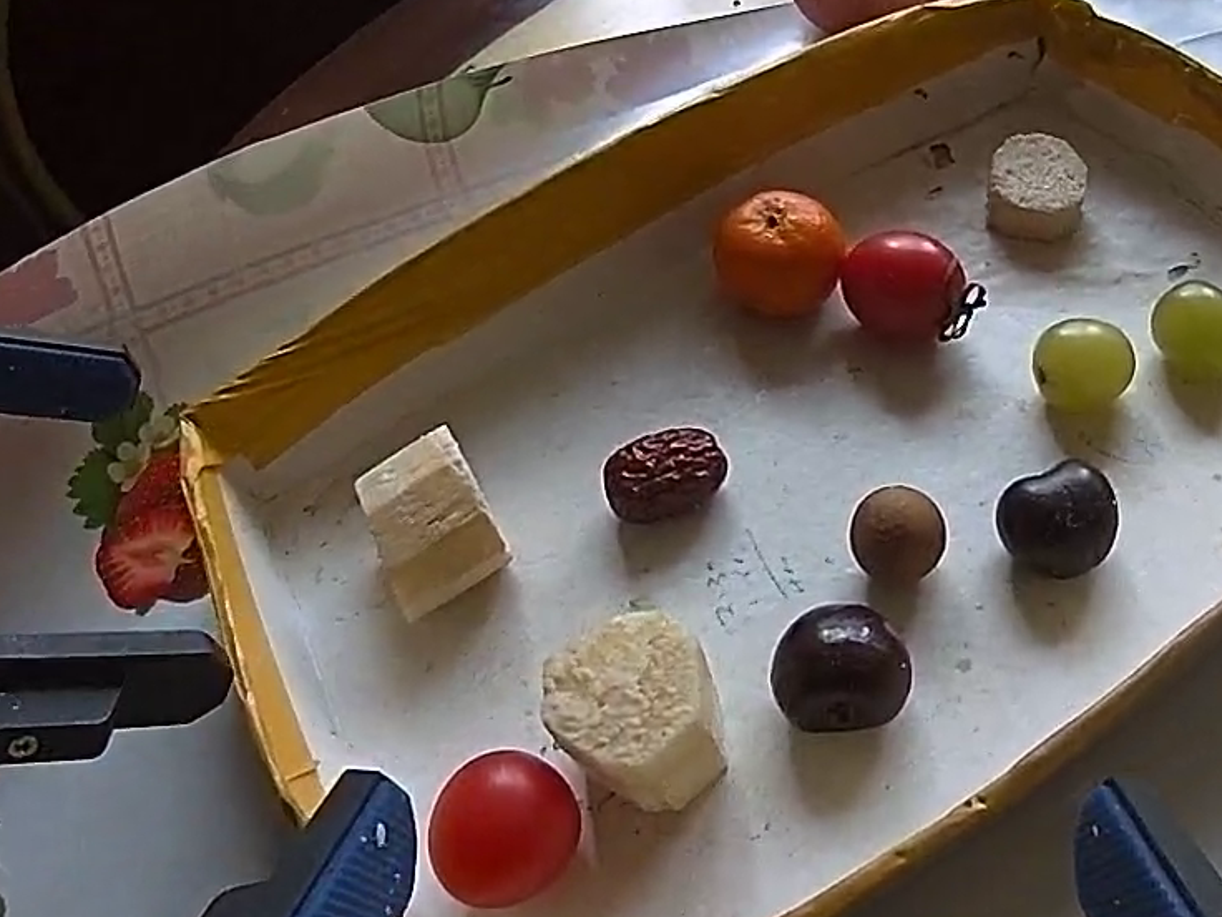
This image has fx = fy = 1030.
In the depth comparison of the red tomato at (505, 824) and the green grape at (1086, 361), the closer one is the red tomato.
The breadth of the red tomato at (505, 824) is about twenty-eight millimetres.
